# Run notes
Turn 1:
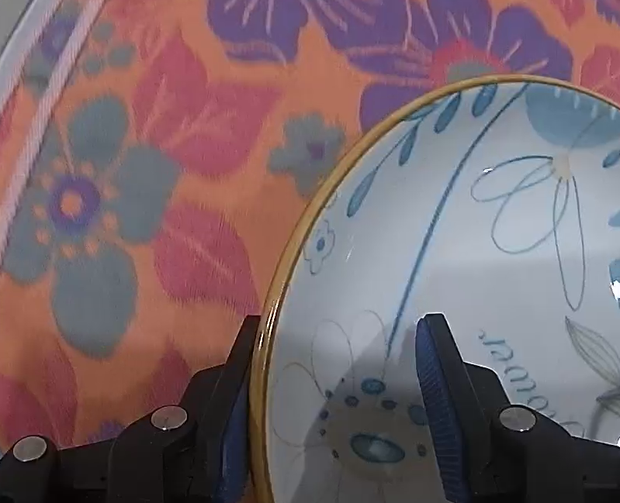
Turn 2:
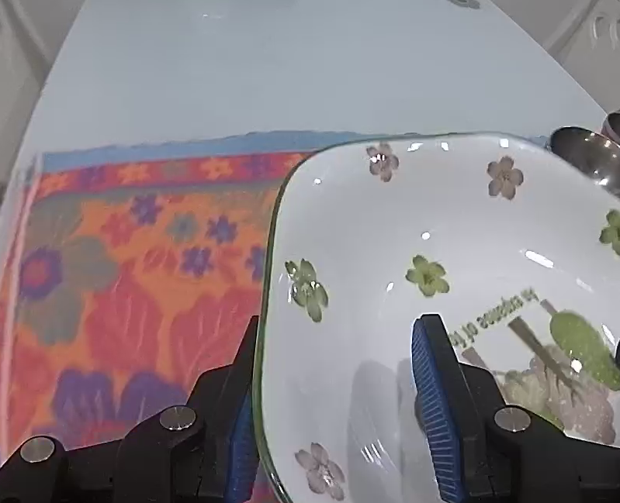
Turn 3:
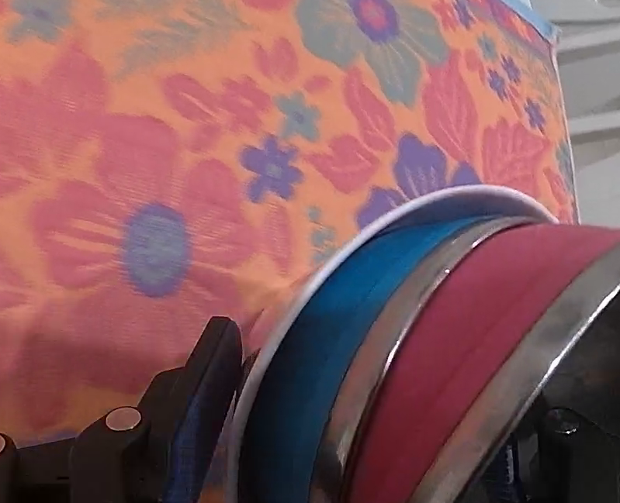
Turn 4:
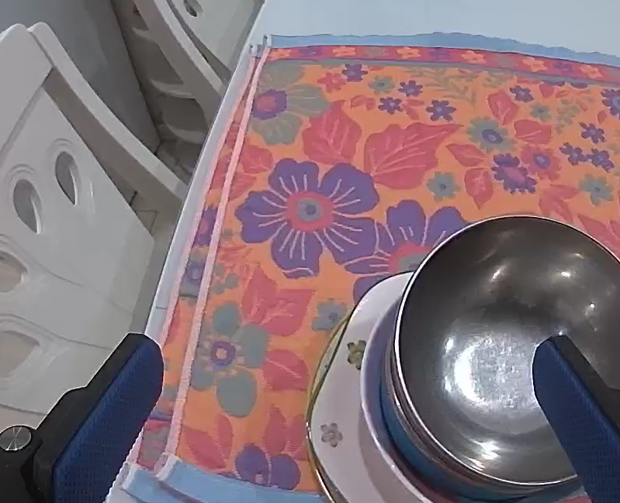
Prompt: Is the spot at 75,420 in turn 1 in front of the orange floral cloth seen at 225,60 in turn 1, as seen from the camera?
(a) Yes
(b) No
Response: a

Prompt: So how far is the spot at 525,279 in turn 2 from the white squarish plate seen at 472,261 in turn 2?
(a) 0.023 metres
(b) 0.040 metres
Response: a

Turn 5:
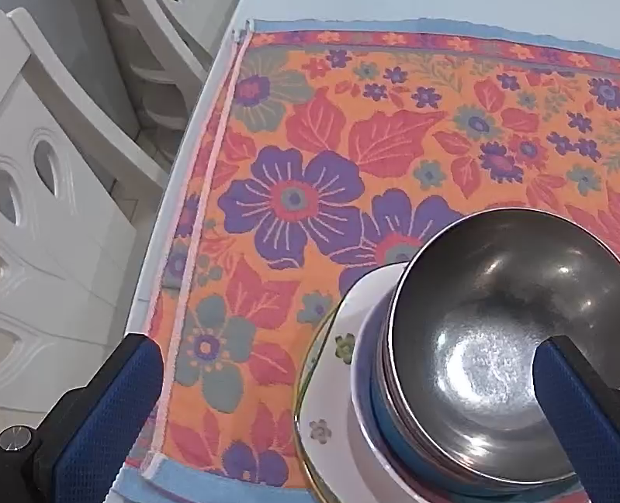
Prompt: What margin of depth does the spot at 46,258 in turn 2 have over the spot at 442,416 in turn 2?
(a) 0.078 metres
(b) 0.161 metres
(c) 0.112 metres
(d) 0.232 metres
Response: d

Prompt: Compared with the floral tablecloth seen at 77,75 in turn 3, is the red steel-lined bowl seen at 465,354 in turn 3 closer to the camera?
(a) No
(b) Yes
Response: b

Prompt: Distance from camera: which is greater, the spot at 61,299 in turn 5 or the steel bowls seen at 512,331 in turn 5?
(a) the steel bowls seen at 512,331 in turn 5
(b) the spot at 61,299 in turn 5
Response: b

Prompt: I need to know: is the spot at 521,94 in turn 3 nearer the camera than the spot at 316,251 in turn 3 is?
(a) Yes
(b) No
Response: b

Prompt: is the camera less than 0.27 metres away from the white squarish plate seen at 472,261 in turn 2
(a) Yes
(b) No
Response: a

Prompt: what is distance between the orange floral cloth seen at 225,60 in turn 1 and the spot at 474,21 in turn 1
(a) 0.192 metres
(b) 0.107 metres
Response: b

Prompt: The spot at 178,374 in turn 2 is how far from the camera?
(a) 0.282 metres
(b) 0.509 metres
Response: a

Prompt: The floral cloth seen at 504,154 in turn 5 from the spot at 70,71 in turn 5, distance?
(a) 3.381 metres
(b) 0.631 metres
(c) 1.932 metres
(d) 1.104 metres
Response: d

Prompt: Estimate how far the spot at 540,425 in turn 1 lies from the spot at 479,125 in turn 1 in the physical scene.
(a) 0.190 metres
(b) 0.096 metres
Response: b

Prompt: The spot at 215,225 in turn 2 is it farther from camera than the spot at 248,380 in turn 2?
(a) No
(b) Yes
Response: b

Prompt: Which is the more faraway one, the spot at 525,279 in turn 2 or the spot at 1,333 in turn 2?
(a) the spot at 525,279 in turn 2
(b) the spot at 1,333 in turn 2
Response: b

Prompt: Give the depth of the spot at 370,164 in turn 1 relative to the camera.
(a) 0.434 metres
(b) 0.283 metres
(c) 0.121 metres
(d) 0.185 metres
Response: c

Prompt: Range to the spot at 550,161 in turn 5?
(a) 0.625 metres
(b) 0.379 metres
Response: b

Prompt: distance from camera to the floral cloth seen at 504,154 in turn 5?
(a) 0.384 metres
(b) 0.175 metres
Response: a

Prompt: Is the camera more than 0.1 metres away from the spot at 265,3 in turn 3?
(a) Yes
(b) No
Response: a

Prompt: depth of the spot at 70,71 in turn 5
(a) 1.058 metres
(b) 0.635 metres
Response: a

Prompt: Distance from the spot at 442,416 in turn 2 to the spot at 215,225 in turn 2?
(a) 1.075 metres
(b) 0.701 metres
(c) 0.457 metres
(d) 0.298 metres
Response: d

